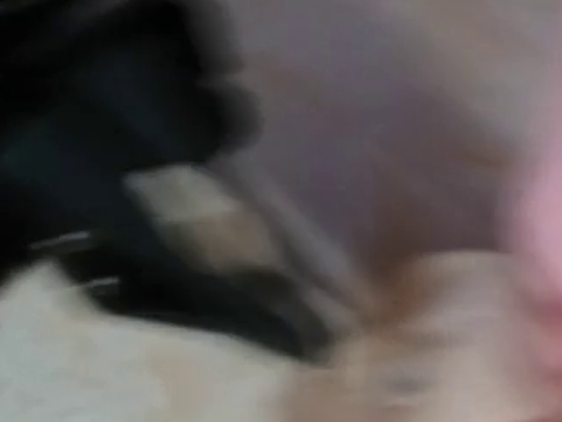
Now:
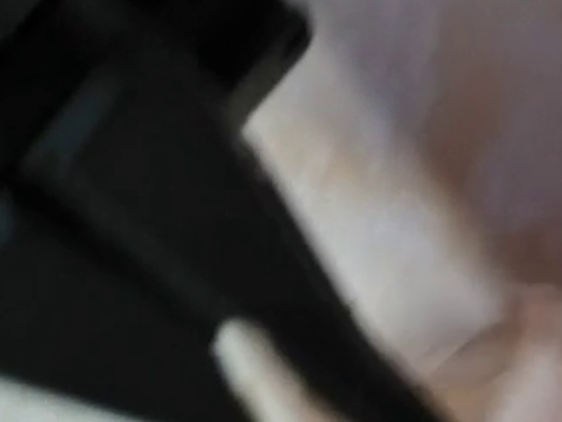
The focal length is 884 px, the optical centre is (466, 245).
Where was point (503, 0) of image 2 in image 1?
[401, 156]
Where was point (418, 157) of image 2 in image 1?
[348, 281]
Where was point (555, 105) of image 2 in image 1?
[447, 220]
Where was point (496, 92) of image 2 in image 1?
[402, 222]
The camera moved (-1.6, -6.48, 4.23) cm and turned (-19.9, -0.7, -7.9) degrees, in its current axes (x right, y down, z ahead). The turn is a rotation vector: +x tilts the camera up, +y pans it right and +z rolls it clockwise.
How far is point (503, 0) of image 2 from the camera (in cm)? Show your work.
Match in image 1: (401, 156)
Lens distortion: small
With the camera's turn undone = (401, 156) rotated by (19.9, 0.7, 7.9) degrees = (443, -187)
Parallax in y = -187 - 0 = -187 px
Pixels from centre = -187 - 245 = -432 px
Depth = (focal length · move down - pixels from centre · move ahead) / parallax = (884 · (-6.48) - (-432) · 4.23) / (-187) = (-5728.32 - (-1827.36)) / (-187) = -3900.96 / (-187) = 20.9 cm
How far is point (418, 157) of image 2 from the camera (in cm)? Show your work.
Match in image 1: (348, 281)
Lens distortion: small
With the camera's turn undone = (348, 281) rotated by (19.9, 0.7, 7.9) degrees = (371, -51)
Parallax in y = -51 - 157 = -208 px
Pixels from centre = -51 - 245 = -296 px
Depth = (focal length · move down - pixels from centre · move ahead) / parallax = (884 · (-6.48) - (-296) · 4.23) / (-208) = (-5728.32 - (-1252.08)) / (-208) = -4476.24 / (-208) = 21.5 cm
